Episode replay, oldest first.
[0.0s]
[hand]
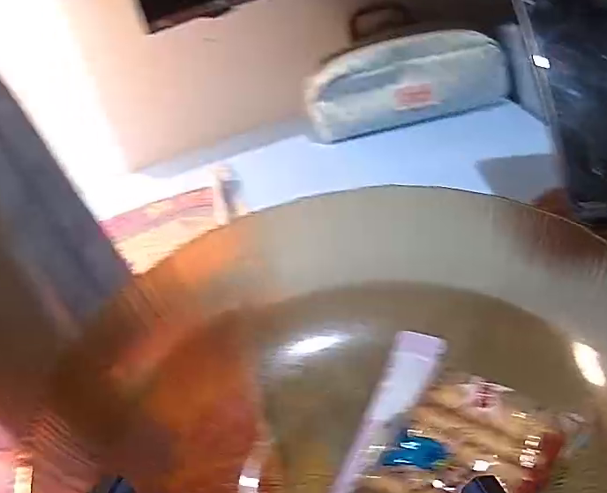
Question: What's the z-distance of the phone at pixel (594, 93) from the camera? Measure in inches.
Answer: Its depth is about 10.8 inches.

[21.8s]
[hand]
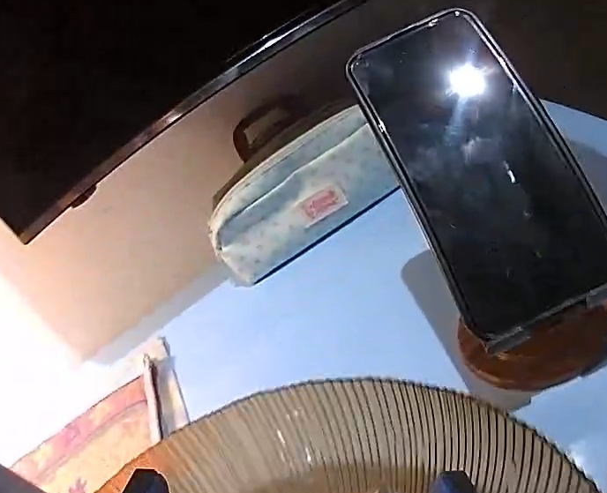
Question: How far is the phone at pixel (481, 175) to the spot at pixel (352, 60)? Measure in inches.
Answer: Around 3.5 inches.

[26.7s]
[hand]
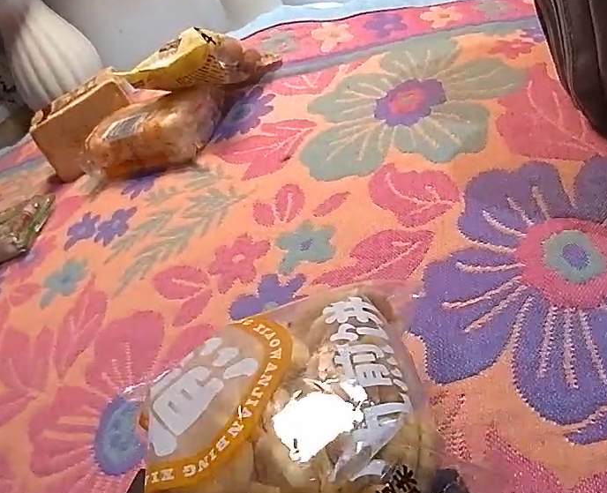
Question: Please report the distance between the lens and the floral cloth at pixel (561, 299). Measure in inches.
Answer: That's 5.9 inches.

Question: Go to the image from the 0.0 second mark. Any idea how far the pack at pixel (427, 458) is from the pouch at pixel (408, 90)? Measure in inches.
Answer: 14.8 inches or so.

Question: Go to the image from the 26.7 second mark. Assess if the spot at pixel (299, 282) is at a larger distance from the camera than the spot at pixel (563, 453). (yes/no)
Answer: yes

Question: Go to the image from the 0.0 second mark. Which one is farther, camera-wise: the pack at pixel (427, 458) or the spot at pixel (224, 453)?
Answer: I think the spot at pixel (224, 453).

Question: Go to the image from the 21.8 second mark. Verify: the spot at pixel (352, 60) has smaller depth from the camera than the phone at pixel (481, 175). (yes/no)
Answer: no

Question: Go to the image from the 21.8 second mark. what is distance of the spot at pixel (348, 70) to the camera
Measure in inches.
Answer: That's 10.4 inches.

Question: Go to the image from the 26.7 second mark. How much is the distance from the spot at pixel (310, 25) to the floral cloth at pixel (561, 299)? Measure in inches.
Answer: That's roughly 11.3 inches.

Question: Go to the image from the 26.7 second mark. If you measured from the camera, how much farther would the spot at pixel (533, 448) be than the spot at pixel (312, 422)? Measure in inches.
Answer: That's about 1.3 inches.

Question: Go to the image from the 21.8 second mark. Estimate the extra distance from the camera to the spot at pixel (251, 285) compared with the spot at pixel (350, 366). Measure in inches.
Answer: The gap is 5.8 inches.

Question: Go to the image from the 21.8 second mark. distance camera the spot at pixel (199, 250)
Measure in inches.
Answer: Roughly 21.4 inches.

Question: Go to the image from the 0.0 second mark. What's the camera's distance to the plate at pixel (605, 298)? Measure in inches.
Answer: The depth is 8.6 inches.

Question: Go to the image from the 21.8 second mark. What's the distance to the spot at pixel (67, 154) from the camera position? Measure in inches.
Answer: The depth is 14.9 inches.

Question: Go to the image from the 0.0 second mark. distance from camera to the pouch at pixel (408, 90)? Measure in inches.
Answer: About 19.0 inches from the camera.

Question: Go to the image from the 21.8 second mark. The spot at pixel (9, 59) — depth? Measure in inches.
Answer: The spot at pixel (9, 59) sits about 13.3 inches away.

